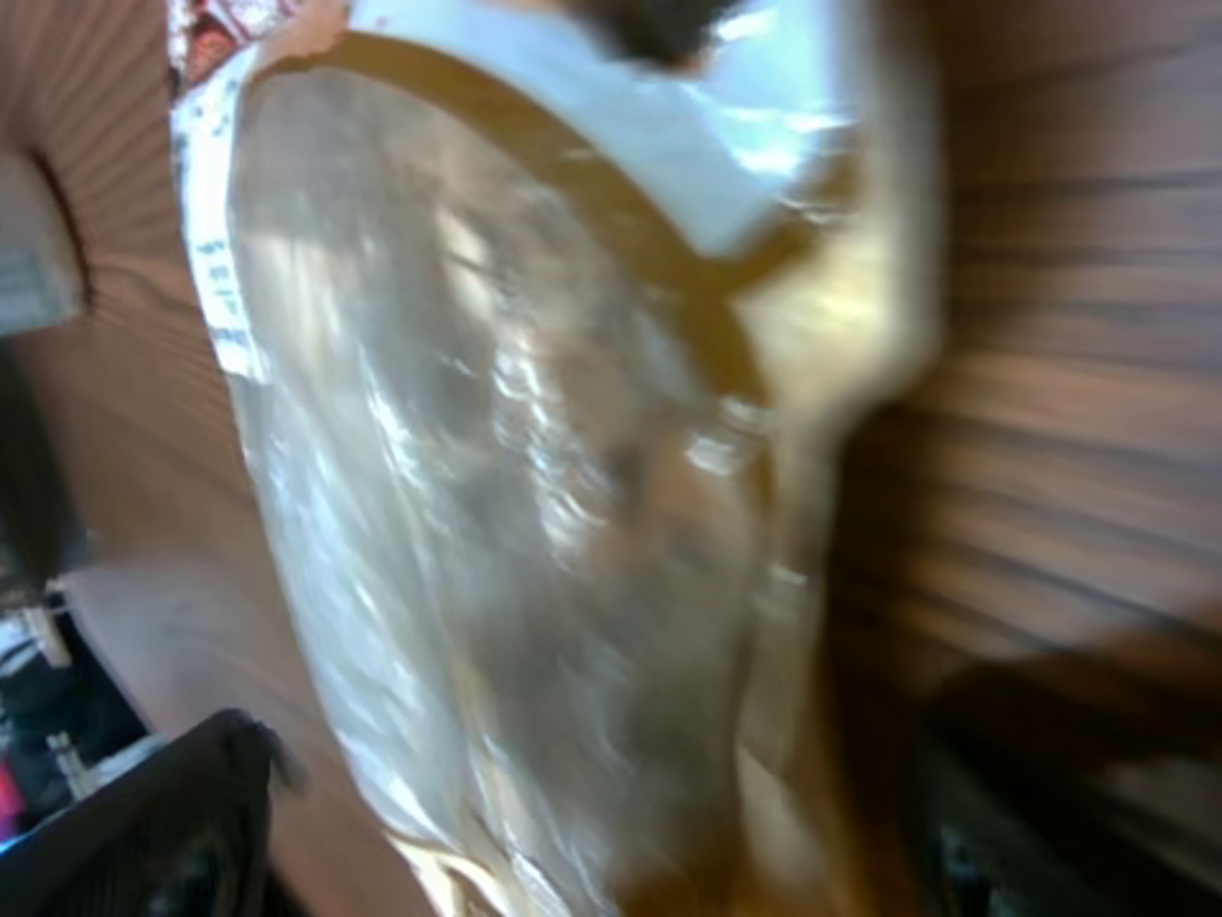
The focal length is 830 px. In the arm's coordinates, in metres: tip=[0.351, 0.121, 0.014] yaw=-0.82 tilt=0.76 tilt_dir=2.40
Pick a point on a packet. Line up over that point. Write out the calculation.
Packet: pixel (561, 255)
Going straight down, the gripper lands at: (606, 758)
Offset right in the image ~ 0.000 m
Offset up in the image ~ 0.059 m
Image right, in the arm's axes = (cos(yaw), sin(yaw)) = (cos(-0.82), sin(-0.82)) = (0.682, -0.731)
Image up, in the arm's axes = (-sin(yaw), cos(yaw)) = (0.731, 0.682)
Move = offset right * image right + offset up * image up = 0.000 * (0.682, -0.731) + 0.059 * (0.731, 0.682) = (0.043, 0.040) m
New position = tip + move = (0.351, 0.121) + (0.043, 0.040) = (0.394, 0.161) m
Distance to move = sqrt(0.043**2 + 0.040**2) = 0.059 m
Lined up before moving (within 0.02 m)? 0.059 >= 0.02, so no
